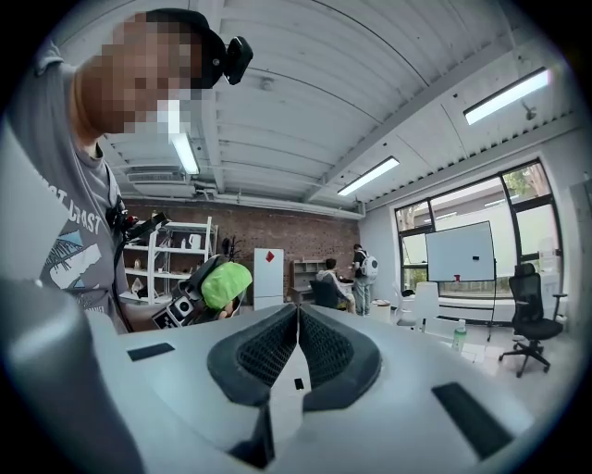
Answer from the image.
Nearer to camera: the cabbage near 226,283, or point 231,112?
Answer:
the cabbage near 226,283
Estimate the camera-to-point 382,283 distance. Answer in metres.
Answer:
3.25 m
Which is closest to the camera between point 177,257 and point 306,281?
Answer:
point 177,257
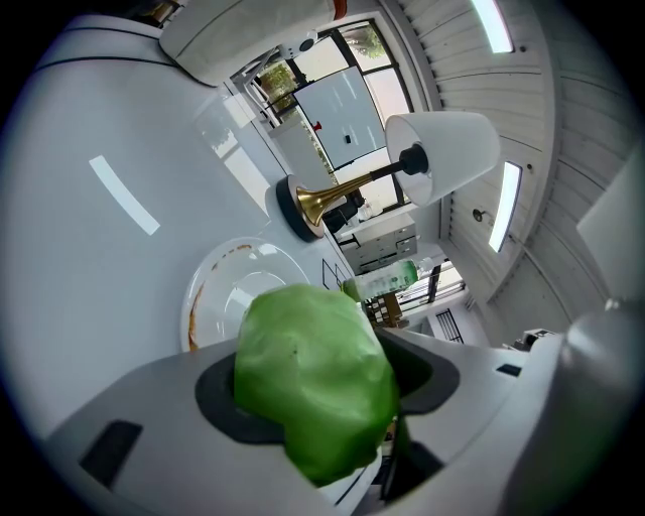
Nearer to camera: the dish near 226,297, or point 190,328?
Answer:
point 190,328
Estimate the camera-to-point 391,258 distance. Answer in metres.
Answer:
3.25 m
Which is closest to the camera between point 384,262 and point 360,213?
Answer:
point 360,213
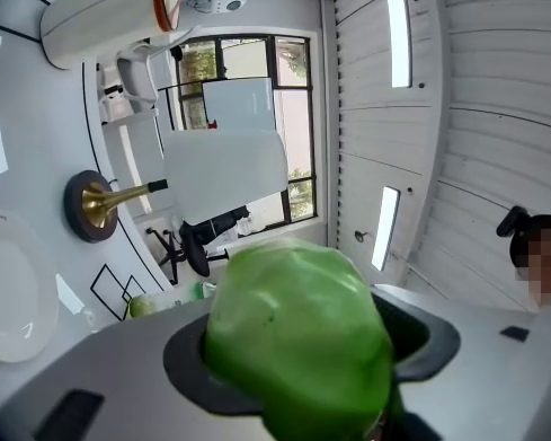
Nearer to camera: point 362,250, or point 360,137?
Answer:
point 360,137
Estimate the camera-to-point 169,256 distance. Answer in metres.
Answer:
1.77 m
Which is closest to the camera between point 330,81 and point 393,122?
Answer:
point 393,122
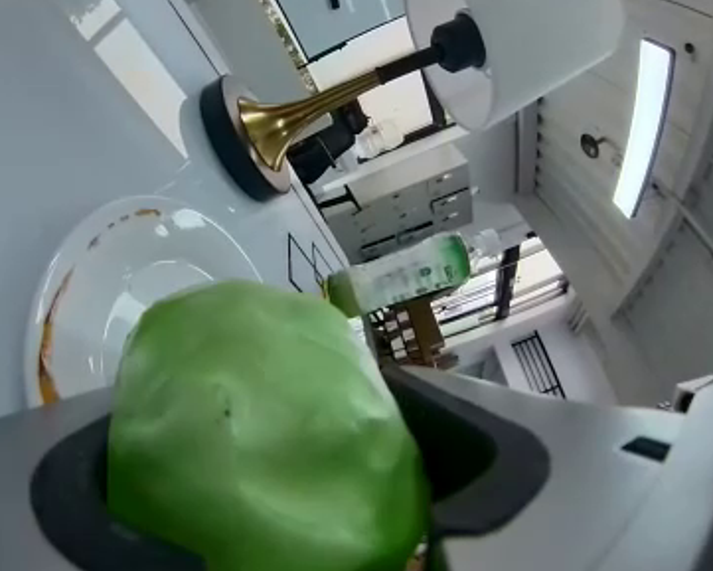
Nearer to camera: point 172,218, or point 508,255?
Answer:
point 172,218
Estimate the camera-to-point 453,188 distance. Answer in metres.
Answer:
3.02 m
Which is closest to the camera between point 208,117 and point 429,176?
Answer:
point 208,117
